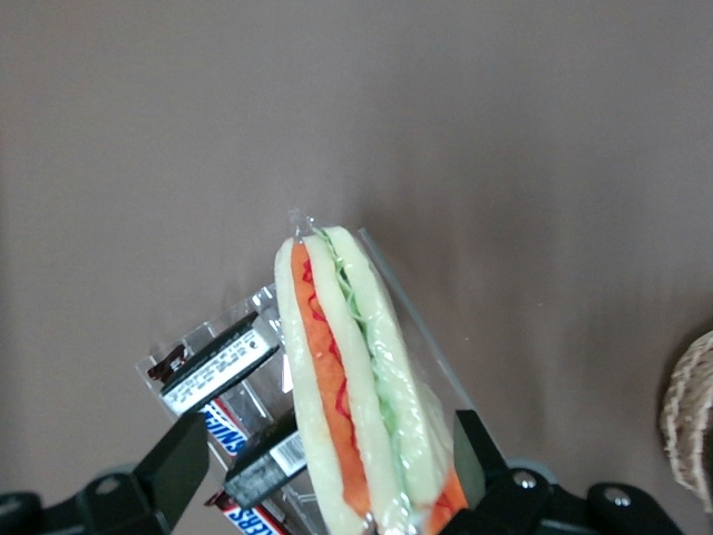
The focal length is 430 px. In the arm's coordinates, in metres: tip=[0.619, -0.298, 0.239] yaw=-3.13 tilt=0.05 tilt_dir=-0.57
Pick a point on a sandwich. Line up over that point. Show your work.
Sandwich: at (377, 443)
Going straight down, the gripper lands at: (341, 387)
Gap right in the image ≈ 0.015 m
Gap up in the image ≈ -0.015 m
Image right, in the arm's axes = (cos(yaw), sin(yaw)) = (cos(-3.13), sin(-3.13)) = (-1.000, -0.012)
Image up, in the arm's axes = (-sin(yaw), cos(yaw)) = (0.012, -1.000)
Move = gap right * image right + gap up * image up = 0.015 * (-1.000, -0.012) + (-0.015) * (0.012, -1.000) = (-0.015, 0.015) m
Goal = tip + move = (0.619, -0.298) + (-0.015, 0.015) = (0.604, -0.283) m
Distance to move = sqrt((-0.015)^2 + 0.015^2) = 0.021 m
Already lined up (within 0.02 m)? 0.021 >= 0.02, so no
